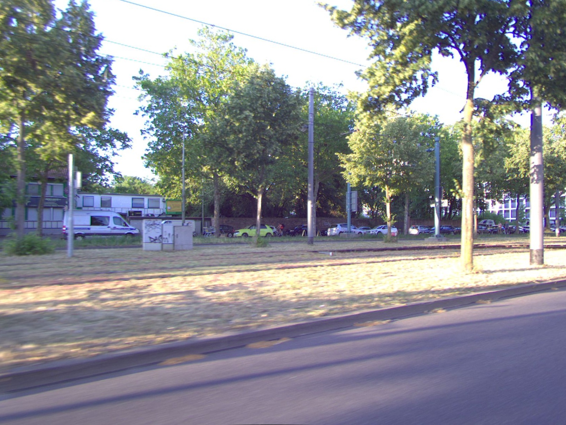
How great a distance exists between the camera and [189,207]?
63395 millimetres

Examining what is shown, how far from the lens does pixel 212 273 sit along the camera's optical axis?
8.28 metres

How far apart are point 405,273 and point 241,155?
398 inches

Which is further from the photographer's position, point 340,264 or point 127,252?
point 127,252

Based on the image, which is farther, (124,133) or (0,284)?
(124,133)

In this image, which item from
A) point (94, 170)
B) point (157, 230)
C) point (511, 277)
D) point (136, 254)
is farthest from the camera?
point (94, 170)

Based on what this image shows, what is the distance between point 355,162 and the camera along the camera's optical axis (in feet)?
77.4

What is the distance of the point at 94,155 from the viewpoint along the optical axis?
25.3 m

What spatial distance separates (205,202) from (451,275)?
37984 millimetres

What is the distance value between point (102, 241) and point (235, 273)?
53.8 feet

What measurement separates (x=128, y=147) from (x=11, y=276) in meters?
20.6

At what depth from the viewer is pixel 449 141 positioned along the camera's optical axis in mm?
41400

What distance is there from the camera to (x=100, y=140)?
2482 centimetres

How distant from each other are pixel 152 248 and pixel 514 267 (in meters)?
13.4

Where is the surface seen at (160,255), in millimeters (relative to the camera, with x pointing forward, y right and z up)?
(12173, -4336, -1459)

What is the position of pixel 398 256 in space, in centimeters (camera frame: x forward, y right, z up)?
(1257, 411, -152)

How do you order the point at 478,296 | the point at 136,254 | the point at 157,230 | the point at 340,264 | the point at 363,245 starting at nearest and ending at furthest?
1. the point at 478,296
2. the point at 340,264
3. the point at 136,254
4. the point at 157,230
5. the point at 363,245

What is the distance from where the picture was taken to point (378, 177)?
2336 centimetres

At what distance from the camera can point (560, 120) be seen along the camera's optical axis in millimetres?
14586

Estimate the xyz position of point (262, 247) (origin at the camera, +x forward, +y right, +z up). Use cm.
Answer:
(1662, -98, -159)

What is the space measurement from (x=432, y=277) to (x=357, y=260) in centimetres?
354

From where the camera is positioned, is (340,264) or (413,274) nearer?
(413,274)

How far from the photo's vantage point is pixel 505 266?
947 centimetres
